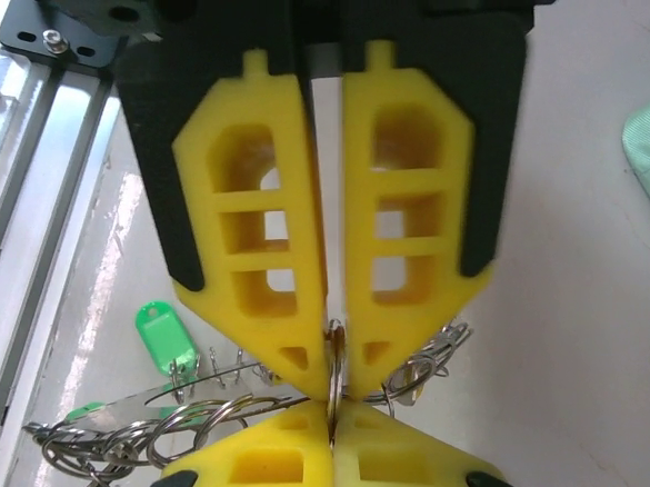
Where does the green tag at (161, 328) sit, left or right, with respect to the gripper?
=> Left.
How far forward must the end effector still travel before its fingertips come level with the green tag at (161, 328)? (in meters)
=> 0.133 meters.
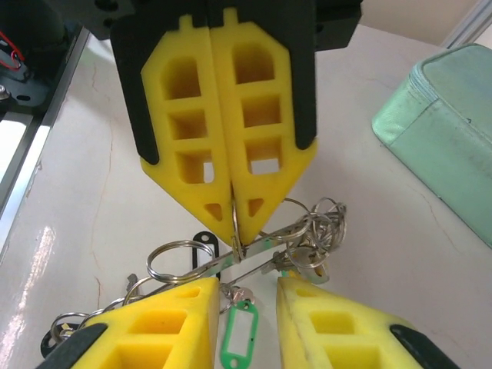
Where does the mint green zip case at (434, 123) sit, left or right, with respect to the gripper?
=> Right.
How far forward must the end effector still travel before its fingertips come level with the mint green zip case at (434, 123)? (in meters)
=> 0.265 meters.
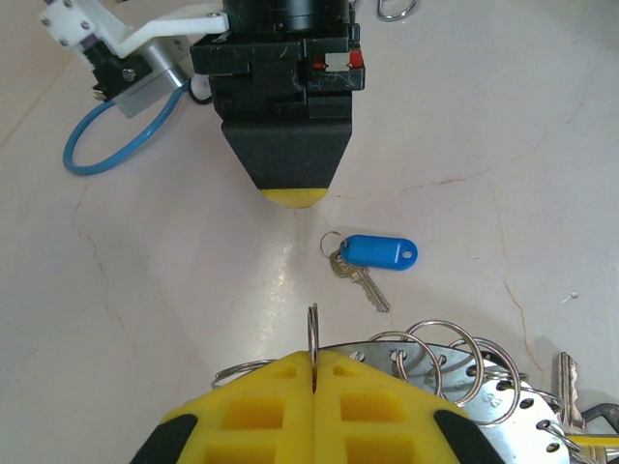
Where does the silver key at (344, 270) sit, left or right, with respect to the gripper?
=> Right.
How far forward must the end effector still travel before its fingertips come level with the blue tag at (364, 250)? (in meters)
=> 0.139 meters.
